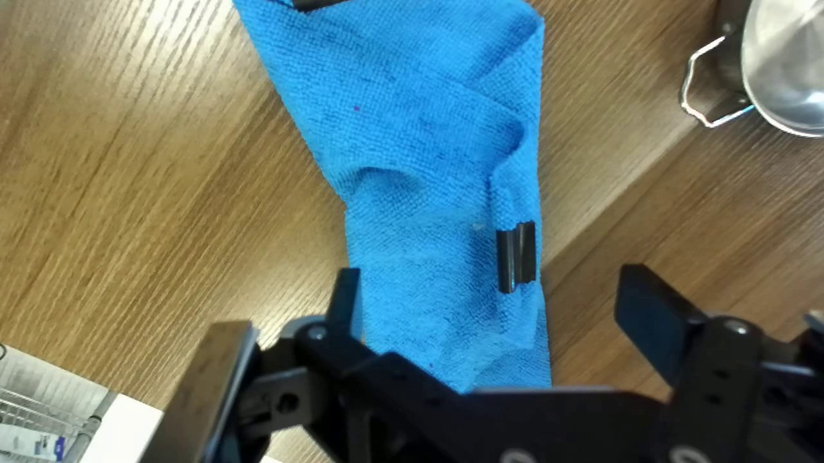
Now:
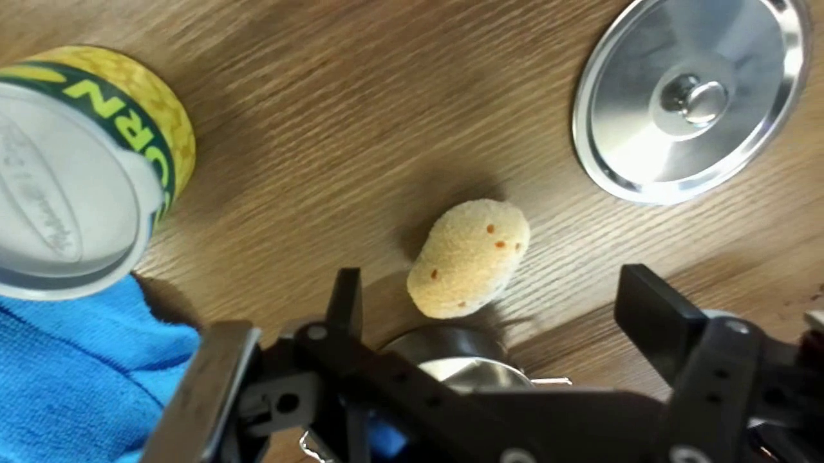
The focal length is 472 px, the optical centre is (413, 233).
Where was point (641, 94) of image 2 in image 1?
out of view
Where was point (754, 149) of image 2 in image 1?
out of view
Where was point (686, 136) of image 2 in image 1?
out of view
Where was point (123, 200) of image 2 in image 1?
out of view
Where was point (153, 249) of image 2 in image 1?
out of view
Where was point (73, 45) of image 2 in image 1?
out of view
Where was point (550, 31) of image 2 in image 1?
out of view
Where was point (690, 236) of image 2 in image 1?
out of view
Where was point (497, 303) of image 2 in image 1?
out of view
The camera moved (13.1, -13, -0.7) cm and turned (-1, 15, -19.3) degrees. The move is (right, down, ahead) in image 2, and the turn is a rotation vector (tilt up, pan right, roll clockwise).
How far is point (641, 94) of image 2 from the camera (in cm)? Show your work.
Same point in image 1: out of view, so can't triangulate
Depth ≈ 19.1 cm
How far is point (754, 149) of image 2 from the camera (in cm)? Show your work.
Same point in image 1: out of view, so can't triangulate
Depth ≈ 20.9 cm
